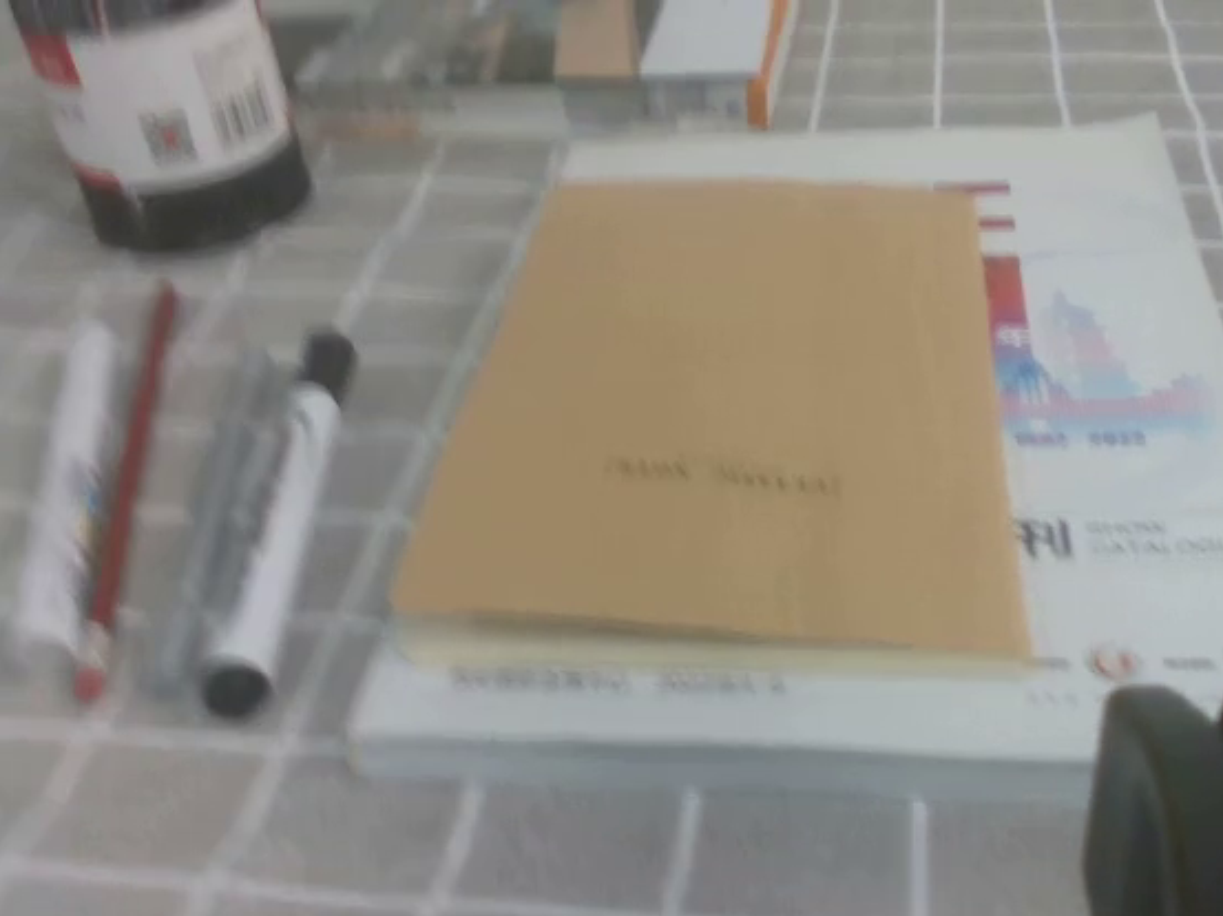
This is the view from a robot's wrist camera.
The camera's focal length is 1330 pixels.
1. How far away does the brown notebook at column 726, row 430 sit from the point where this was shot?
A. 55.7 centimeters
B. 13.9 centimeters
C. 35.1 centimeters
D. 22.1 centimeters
C
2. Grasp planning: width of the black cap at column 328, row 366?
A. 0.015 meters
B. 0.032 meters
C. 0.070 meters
A
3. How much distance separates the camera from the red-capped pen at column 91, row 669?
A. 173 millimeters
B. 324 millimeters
B
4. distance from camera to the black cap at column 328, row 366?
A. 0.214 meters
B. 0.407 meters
B
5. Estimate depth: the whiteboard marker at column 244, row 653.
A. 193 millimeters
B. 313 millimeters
B
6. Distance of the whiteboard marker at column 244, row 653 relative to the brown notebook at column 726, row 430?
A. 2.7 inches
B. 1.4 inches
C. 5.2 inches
C
